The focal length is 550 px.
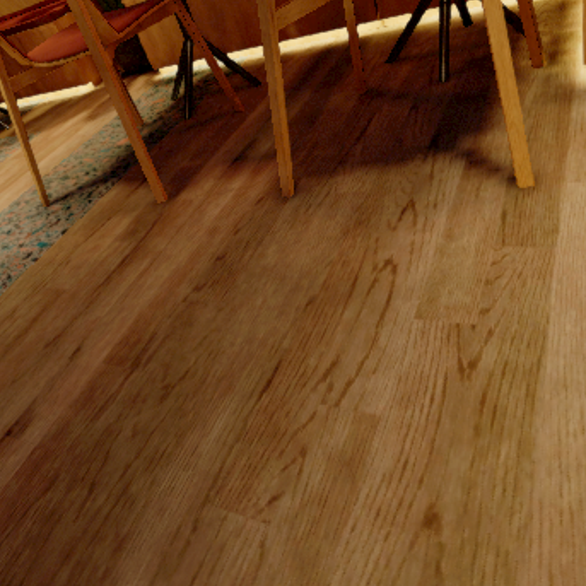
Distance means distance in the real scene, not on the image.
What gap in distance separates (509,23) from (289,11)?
835 millimetres

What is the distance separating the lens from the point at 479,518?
2.30 ft

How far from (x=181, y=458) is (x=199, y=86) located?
193 centimetres

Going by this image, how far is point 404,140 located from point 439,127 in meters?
0.10

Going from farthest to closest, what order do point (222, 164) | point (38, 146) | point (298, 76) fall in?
point (38, 146), point (298, 76), point (222, 164)

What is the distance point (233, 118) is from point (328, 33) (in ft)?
2.30

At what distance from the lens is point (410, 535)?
0.71m

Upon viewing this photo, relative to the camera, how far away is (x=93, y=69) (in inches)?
117

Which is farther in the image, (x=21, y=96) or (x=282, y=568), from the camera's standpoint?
(x=21, y=96)

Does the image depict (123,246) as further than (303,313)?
Yes

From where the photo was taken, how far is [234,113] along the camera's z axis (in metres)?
1.97

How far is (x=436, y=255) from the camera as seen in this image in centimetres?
107

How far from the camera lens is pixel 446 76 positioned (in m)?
1.63

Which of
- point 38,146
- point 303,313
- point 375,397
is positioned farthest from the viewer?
point 38,146

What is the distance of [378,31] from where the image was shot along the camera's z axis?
217cm

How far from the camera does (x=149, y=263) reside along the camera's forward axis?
1.36 meters

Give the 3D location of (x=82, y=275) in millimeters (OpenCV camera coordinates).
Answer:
(-565, -50, 1413)

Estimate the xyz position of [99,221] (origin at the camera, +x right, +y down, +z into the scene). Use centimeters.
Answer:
(-60, -23, 163)

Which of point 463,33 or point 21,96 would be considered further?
point 21,96

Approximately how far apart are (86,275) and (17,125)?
0.68 meters

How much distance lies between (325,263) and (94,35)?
0.90 metres

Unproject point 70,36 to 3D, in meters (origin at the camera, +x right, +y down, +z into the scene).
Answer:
(-0.73, -0.84, 1.67)

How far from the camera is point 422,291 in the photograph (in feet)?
3.31
